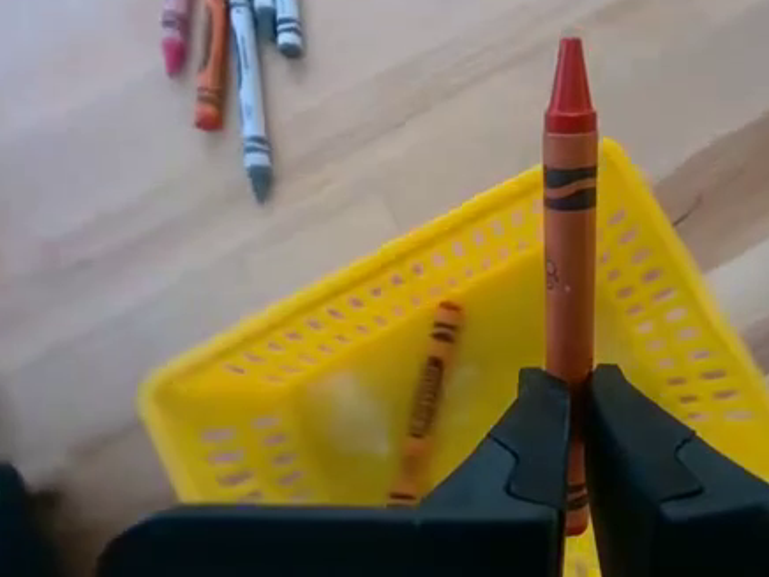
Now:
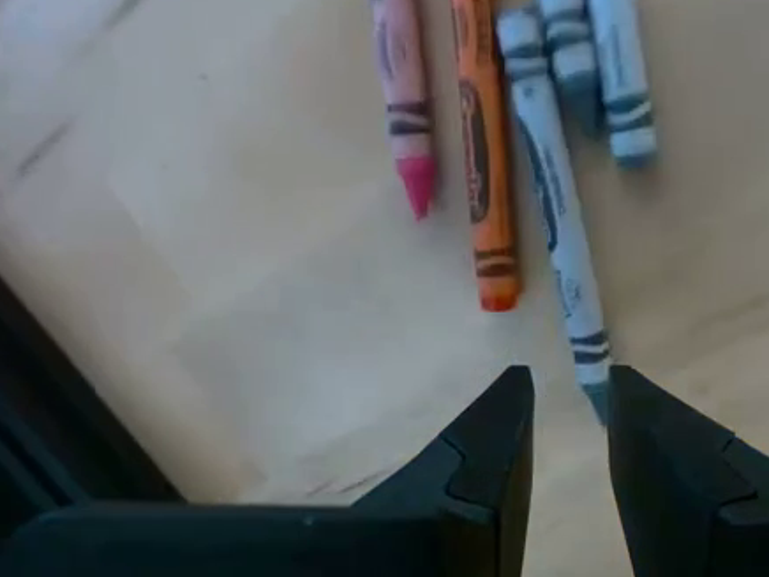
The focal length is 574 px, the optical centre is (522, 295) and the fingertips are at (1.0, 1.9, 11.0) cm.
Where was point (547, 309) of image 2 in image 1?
[234, 131]
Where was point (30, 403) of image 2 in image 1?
out of view
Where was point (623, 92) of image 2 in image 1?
[284, 15]
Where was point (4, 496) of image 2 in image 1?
out of view
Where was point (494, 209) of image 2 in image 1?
[211, 66]
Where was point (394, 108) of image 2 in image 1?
[167, 15]
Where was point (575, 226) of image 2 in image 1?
[254, 78]
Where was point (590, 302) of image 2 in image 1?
[257, 118]
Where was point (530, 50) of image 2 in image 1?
out of view
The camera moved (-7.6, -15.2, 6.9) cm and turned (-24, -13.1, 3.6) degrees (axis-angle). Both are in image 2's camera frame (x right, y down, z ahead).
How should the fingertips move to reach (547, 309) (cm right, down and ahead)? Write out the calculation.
Match in image 1: (234, 131)
Lens distortion: small
Corrected for the turn = (234, 131) rotated by (24, 13.1, -3.6) degrees = (321, -132)
Parallax in y = -132 − 309 = -441 px
Pixels from centre = -132 − 295 = -427 px
Depth = (focal length × move down − pixels from centre × move ahead) / parallax = (574 × (-15.2) − (-427) × 6.9) / (-441) = (-8724.8 − (-2946.3)) / (-441) = -5778.5 / (-441) = 13.1 cm
Right of the camera = (x − centre x) × depth / focal length = (547 − 522) × 13.1 / 574 = 0.6 cm
Down from the camera = (y − centre y) × depth / focal length = (309 − 295) × 13.1 / 574 = 0.3 cm
Offset = (right, down, depth) − fingertips = (0.6, 0.3, 13.1) − (1.0, 1.9, 11.0) = (-0.4, -1.6, 2.1) cm
Between the fingers? no
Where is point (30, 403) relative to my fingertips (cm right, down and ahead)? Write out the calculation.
Match in image 1: out of view, so can't triangulate
Depth by eye ≈ 15.9 cm
Right of the camera ≈ -13.8 cm
Down from the camera ≈ 3.0 cm
Offset = (right, down, depth) − fingertips = (-13.8, 3.0, 15.9) − (1.0, 1.9, 11.0) = (-14.8, 1.1, 4.9) cm
Between the fingers? no
